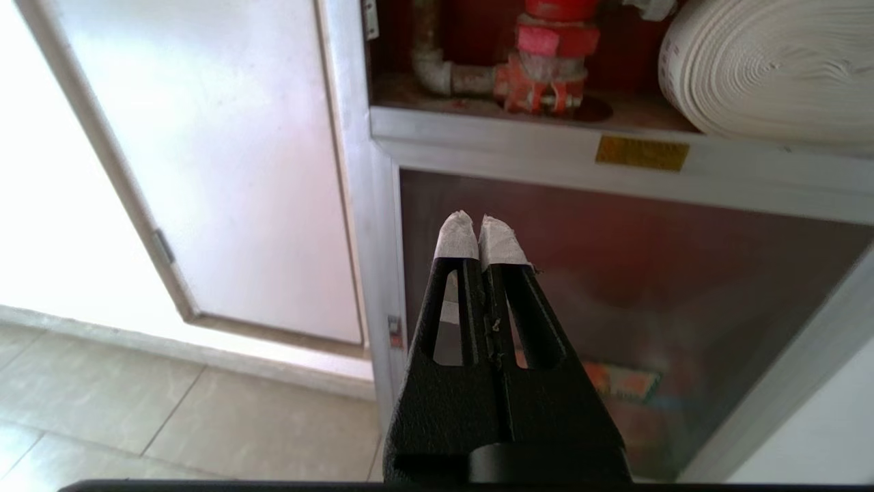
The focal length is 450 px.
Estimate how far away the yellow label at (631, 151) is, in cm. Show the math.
Real size ≈ 9.2 cm
Endpoints: (599, 148), (686, 158)
Apparent size = √((686 - 599)² + (158 - 148)²) = 88 px
Depth = focal length · real size / apparent size = 450 · 9.2 / 88 = 47.0 cm
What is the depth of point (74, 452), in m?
1.16
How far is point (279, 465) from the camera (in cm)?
114.7
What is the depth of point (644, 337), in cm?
66.0
